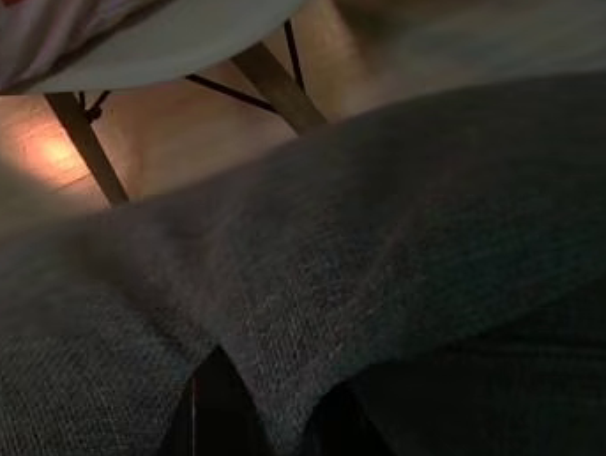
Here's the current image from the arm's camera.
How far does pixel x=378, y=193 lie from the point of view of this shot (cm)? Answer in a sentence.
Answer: The camera sees pixel x=378, y=193 at a depth of 10.2 cm.
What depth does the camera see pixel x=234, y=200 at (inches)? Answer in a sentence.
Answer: The distance between the lens and pixel x=234, y=200 is 4.9 in.
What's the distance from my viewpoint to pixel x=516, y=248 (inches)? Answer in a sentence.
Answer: Looking through the camera, pixel x=516, y=248 is about 3.6 in away.
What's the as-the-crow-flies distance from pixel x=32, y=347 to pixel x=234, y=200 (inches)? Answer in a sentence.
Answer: Pixel x=32, y=347 and pixel x=234, y=200 sit about 1.7 in from each other.
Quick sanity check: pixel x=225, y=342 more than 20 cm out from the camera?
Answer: Nope.
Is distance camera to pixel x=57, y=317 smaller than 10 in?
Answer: Yep.
